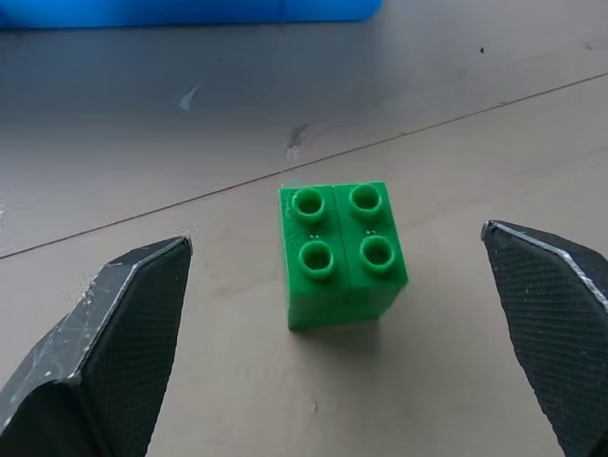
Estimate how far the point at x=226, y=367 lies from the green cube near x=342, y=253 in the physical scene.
5 cm
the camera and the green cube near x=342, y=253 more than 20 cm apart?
No
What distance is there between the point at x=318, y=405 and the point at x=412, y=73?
16 cm
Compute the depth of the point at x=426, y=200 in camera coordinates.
17 cm
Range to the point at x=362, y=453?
12 cm
